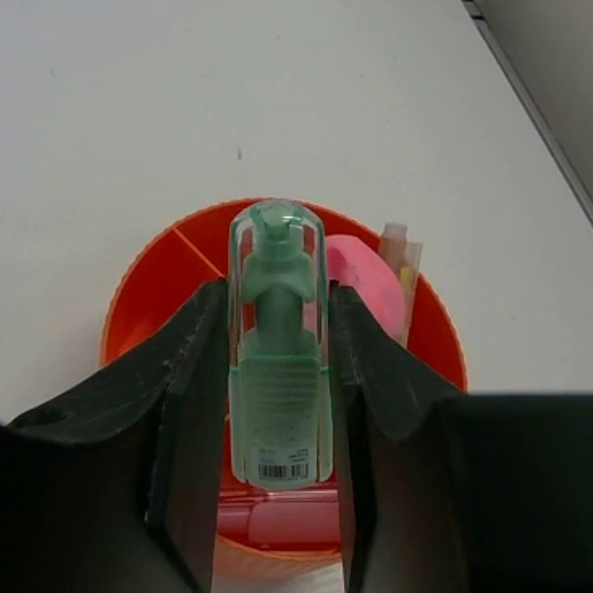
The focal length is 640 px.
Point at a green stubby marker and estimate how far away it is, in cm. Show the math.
Pixel: (275, 383)
Opposite edges: (274, 200), (282, 488)
Apparent size = sqrt((282 - 274)^2 + (488 - 200)^2) = 288 px
Physical size: about 6.2 cm
Distance = focal length * physical size / apparent size = 640 * 6.2 / 288 = 13.8 cm
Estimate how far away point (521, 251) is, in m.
0.455
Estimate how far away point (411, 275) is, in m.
0.280
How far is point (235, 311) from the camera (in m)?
0.137
